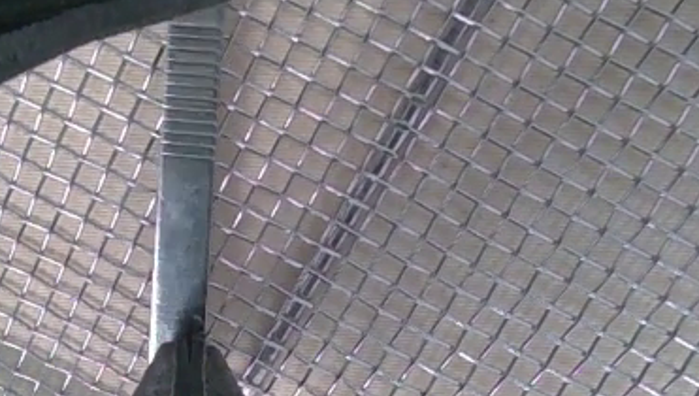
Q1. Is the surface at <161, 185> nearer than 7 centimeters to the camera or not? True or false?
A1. False.

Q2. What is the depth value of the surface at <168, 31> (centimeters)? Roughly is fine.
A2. Roughly 14 centimeters.

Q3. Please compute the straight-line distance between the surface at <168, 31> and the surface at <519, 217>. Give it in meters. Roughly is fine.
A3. Somewhere around 0.07 meters.

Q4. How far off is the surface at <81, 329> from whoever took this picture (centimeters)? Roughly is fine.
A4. 16 centimeters from the camera.

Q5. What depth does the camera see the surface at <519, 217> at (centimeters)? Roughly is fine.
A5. The depth is 15 centimeters.

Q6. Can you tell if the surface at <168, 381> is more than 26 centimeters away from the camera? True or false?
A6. False.

